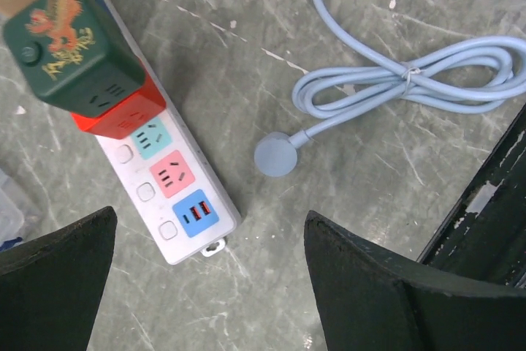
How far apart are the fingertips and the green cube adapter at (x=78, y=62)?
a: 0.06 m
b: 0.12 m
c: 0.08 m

b

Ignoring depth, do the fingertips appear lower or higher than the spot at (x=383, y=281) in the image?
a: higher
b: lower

a

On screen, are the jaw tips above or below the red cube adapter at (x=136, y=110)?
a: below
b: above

a

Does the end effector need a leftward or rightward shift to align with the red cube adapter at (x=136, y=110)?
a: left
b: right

a

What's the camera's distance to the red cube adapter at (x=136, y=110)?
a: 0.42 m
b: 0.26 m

b

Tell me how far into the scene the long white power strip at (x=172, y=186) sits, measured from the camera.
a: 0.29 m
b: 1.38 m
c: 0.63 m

a

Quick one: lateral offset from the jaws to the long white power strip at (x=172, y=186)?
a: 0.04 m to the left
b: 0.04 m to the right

a

